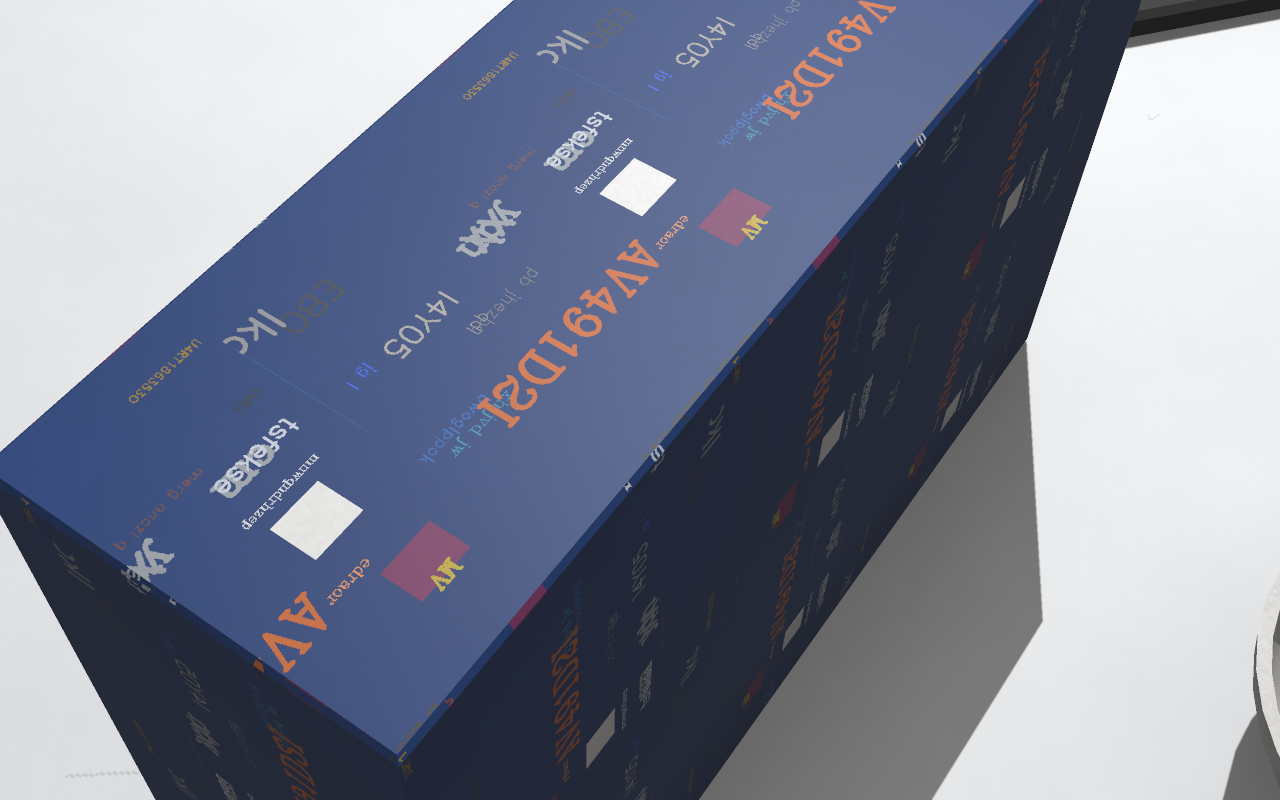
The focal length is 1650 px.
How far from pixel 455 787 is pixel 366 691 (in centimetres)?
2.3

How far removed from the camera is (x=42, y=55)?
0.47m

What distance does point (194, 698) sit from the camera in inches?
8.51

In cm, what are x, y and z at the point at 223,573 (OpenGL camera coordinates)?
(-4.9, -2.0, -19.4)

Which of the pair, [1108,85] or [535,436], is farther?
[1108,85]

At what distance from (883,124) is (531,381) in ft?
0.23

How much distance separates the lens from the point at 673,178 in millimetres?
234

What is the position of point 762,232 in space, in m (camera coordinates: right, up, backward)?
(0.017, 0.023, -0.228)

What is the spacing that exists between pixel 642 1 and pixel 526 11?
0.02 meters

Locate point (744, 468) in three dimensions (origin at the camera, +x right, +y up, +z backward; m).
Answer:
(0.015, -0.010, -0.244)

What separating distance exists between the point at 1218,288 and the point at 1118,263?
1.02 inches

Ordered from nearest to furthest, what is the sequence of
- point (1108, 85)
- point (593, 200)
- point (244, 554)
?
point (244, 554) → point (593, 200) → point (1108, 85)

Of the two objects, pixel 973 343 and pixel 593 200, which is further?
pixel 973 343

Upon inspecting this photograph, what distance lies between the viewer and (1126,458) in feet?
1.30

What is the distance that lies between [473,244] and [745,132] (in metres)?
0.04

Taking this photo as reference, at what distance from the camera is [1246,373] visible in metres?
0.41

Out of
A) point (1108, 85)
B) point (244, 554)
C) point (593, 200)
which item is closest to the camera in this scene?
point (244, 554)

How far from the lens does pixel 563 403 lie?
21.0cm

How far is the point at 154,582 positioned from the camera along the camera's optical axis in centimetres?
19.3

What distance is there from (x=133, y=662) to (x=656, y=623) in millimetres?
74

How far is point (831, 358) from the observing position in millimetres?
256

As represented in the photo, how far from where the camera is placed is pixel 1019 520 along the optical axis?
0.38 meters
